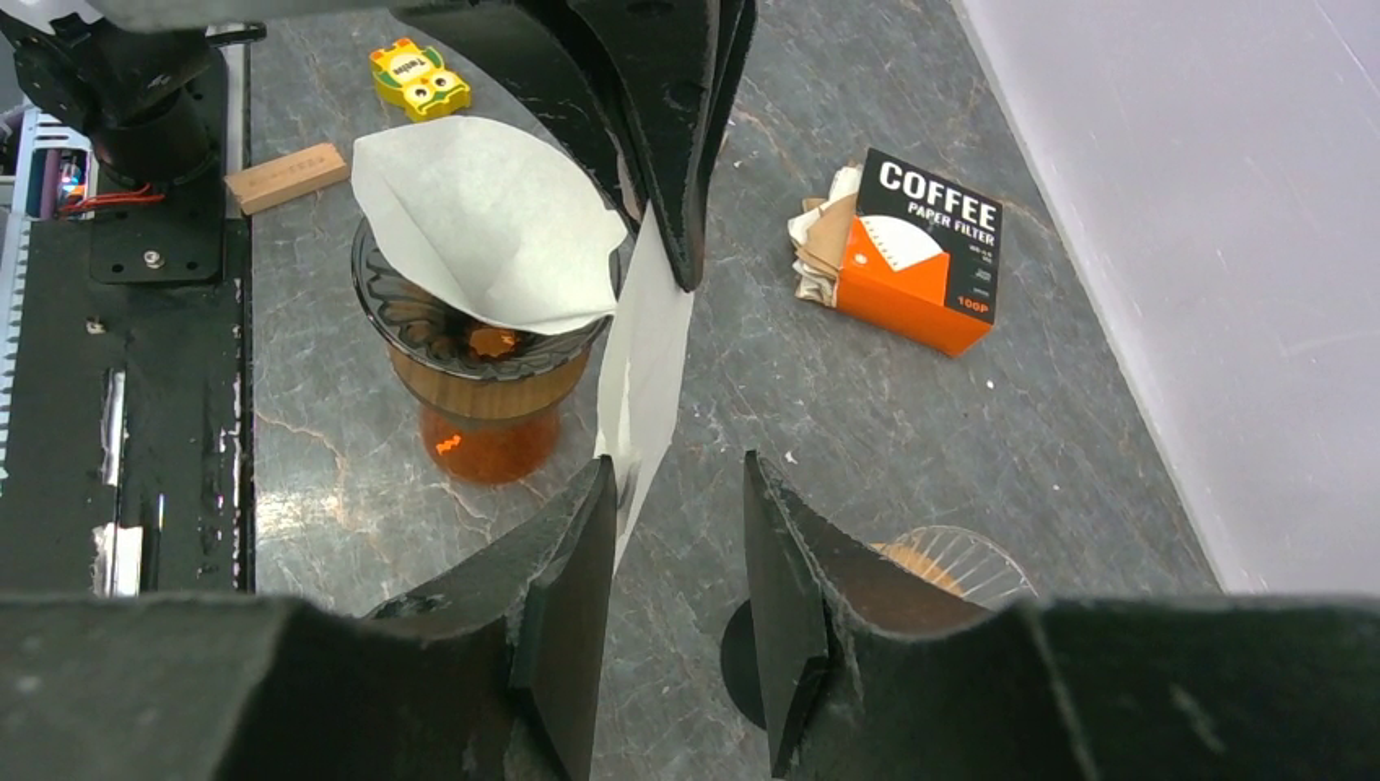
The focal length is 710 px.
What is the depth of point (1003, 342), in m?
0.616
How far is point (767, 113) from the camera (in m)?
0.649
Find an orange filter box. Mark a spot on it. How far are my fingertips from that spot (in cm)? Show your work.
Where the fingertips would meet: at (679, 472), depth ≈ 15.0 cm
Orange filter box: at (921, 248), depth ≈ 55.9 cm
Ahead = object depth - fingertip depth = 55.9 - 15.0 = 40.9 cm
Right of the fingertips ≈ 18.9 cm
Down from the fingertips ≈ -13.2 cm
Distance = sqrt(ahead^2 + right^2 + down^2) = sqrt(40.9^2 + 18.9^2 + (-13.2)^2) = 46.9 cm
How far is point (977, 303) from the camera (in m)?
0.549
